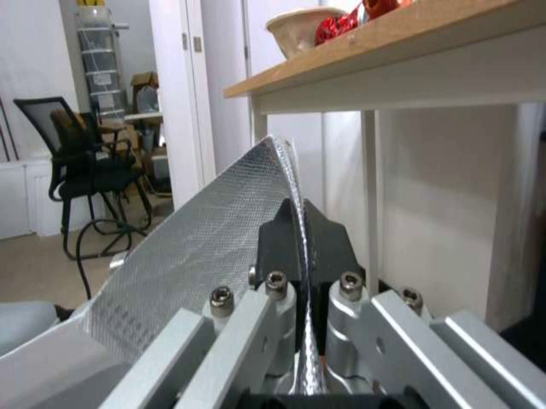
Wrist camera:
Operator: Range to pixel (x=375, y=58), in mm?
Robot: 324 mm
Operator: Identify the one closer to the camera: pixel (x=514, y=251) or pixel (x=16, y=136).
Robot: Pixel (x=514, y=251)
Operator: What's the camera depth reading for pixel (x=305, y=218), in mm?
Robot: 124 mm
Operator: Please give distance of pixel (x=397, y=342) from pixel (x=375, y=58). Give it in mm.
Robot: 309 mm
